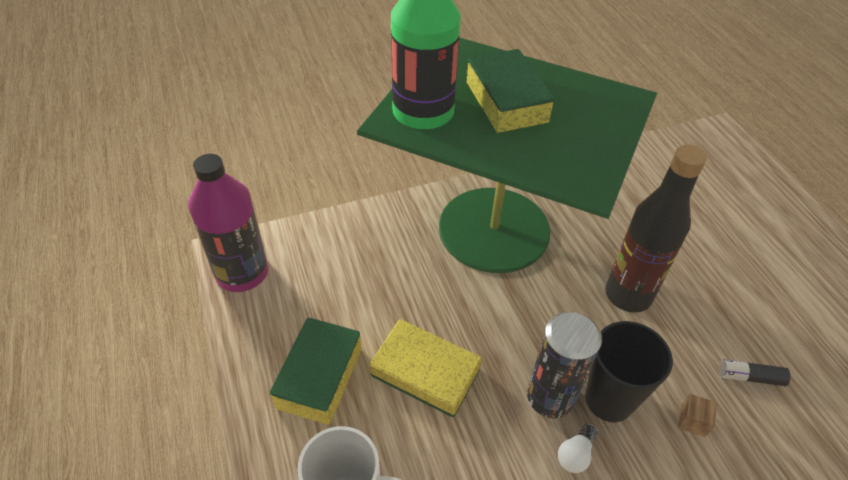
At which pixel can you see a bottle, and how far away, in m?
[655, 234], 0.689 m

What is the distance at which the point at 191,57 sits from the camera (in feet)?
7.366

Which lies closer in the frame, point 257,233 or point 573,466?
point 573,466

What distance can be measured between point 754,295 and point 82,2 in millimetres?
2565

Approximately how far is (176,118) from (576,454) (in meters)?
1.773

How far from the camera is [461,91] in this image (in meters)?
0.741

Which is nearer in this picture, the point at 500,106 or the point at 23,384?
the point at 500,106

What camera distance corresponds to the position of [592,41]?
2364 millimetres

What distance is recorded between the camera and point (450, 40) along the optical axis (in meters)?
0.626

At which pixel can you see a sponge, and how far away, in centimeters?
[316,370], 69.0 centimeters

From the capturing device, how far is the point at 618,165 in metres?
0.666

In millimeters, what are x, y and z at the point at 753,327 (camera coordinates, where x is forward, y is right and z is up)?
(782, 398, -106)

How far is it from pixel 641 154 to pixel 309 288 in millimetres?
537

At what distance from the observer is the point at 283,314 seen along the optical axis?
30.70 inches

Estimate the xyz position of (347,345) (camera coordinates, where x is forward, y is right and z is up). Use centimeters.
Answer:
(71.0, -8.4, -11.6)

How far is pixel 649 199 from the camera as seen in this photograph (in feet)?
2.266

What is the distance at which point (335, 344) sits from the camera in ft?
2.332

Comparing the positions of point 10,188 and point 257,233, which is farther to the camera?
point 10,188

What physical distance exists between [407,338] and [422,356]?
0.028 metres
